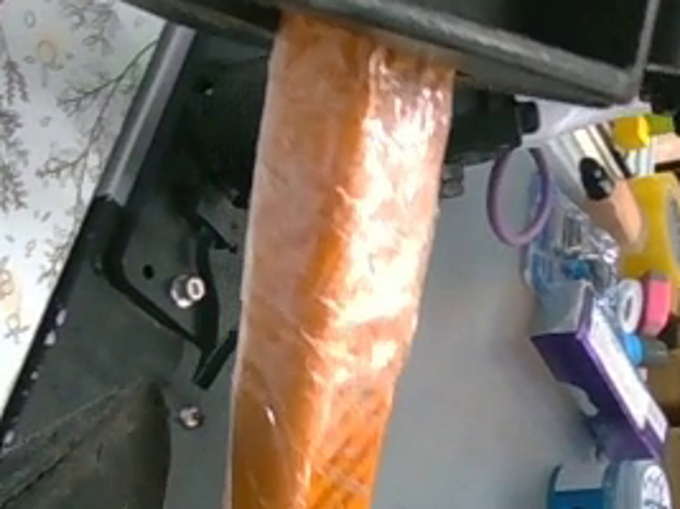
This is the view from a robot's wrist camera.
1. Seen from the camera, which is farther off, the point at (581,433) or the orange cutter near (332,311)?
the point at (581,433)
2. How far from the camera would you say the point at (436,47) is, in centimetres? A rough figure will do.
11 centimeters
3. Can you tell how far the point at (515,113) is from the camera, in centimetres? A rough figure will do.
41 centimeters
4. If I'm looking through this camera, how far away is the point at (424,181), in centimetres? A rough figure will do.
14 centimeters
